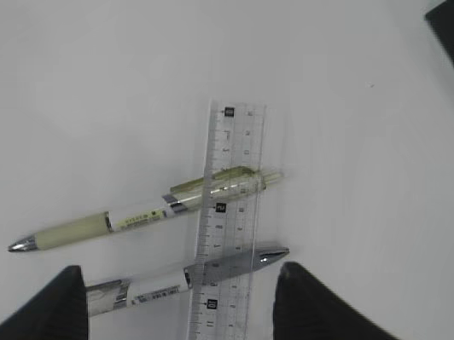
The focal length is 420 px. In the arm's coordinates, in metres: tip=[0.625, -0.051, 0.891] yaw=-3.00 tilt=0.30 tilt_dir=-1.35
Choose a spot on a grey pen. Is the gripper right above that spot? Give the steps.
Grey pen: pixel (189, 276)
Going straight down, the gripper lands at: (179, 212)
Gap right in the image ≈ 0.005 m
Gap up in the image ≈ -0.034 m
Image right, in the arm's axes = (cos(yaw), sin(yaw)) = (cos(-3.00), sin(-3.00)) = (-0.990, -0.141)
Image up, in the arm's axes = (-sin(yaw), cos(yaw)) = (0.141, -0.990)
Move = gap right × image right + gap up × image up = 0.005 × (-0.990, -0.141) + (-0.034) × (0.141, -0.990) = (-0.010, 0.033) m
Goal = tip + move = (0.625, -0.051) + (-0.010, 0.033) = (0.615, -0.018) m
Length of the move = √((-0.010)² + 0.033²) = 0.034 m
Lined up (within 0.02 m)? 0.034 ≥ 0.02, so no
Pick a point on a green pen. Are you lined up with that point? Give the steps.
Green pen: pixel (142, 213)
Going straight down, the gripper lands at: (179, 212)
Gap right in the image ≈ -0.019 m
Gap up in the image ≈ 0.000 m
Image right, in the arm's axes = (cos(yaw), sin(yaw)) = (cos(-3.00), sin(-3.00)) = (-0.990, -0.141)
Image up, in the arm's axes = (-sin(yaw), cos(yaw)) = (0.141, -0.990)
Move = gap right × image right + gap up × image up = -0.019 × (-0.990, -0.141) + 0.000 × (0.141, -0.990) = (0.019, 0.003) m
Goal = tip + move = (0.625, -0.051) + (0.019, 0.003) = (0.644, -0.048) m
Length of the move = √(0.019² + 0.003²) = 0.019 m
Lined up (within 0.02 m)? 0.019 < 0.02, so yes
